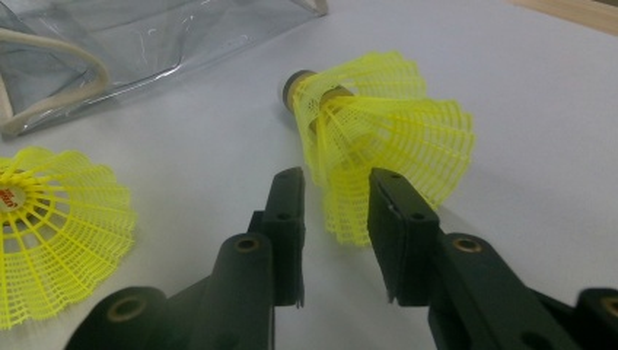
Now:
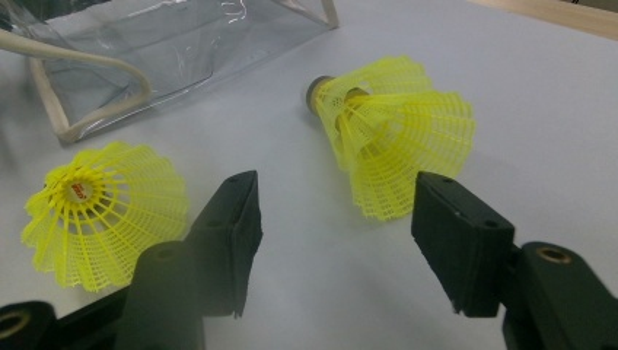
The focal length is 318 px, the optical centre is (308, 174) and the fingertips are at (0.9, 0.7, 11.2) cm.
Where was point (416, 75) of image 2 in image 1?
[408, 74]
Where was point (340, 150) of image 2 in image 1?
[314, 161]
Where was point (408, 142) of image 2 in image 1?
[396, 152]
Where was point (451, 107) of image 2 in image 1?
[447, 116]
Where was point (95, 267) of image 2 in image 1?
[13, 295]
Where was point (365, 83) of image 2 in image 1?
[349, 81]
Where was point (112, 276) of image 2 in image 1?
[35, 306]
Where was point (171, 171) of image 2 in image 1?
[112, 180]
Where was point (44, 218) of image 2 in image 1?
out of view
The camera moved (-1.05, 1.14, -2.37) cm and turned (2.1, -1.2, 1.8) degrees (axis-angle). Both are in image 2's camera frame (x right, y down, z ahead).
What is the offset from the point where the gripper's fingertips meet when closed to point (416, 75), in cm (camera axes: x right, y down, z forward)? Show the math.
Same point in image 1: (408, 74)
Lens distortion: small
Without the rotation = (408, 74) rotated by (-2.1, 1.2, -1.8) degrees = (411, 83)
Shift in y = 83 - 75 = 8 px, too small to triangulate
Depth by eye ~ 17.0 cm
Right of the camera = (x - centre x) * depth / focal length = (416 - 308) * 17.0 / 318 = 5.8 cm
Down from the camera = (y - centre y) * depth / focal length = (75 - 174) * 17.0 / 318 = -5.3 cm
Offset = (right, down, depth) - fingertips = (5.8, -5.3, 17.0) - (0.9, 0.7, 11.2) = (4.9, -6.0, 5.8) cm
Between the fingers? no
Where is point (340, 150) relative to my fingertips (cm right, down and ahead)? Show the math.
Same point in image 1: (314, 161)
Lens distortion: small
Without the rotation = (314, 161) rotated by (-2.1, 1.2, -1.8) degrees = (320, 172)
Shift in y = 172 - 150 = 22 px
Pixels from centre = 172 - 174 = -2 px
Depth = (focal length * move down - pixels from centre * move ahead) / shift = (318 * 1.14 - (-2) * (-2.37)) / 22 = (362.52 - 4.74) / 22 = 357.78 / 22 = 16.3 cm
Right of the camera = (x - centre x) * depth / focal length = (340 - 308) * 16.3 / 318 = 1.6 cm
Down from the camera = (y - centre y) * depth / focal length = (150 - 174) * 16.3 / 318 = -1.2 cm
Offset = (right, down, depth) - fingertips = (1.6, -1.2, 16.3) - (0.9, 0.7, 11.2) = (0.7, -1.9, 5.1) cm
Between the fingers? no
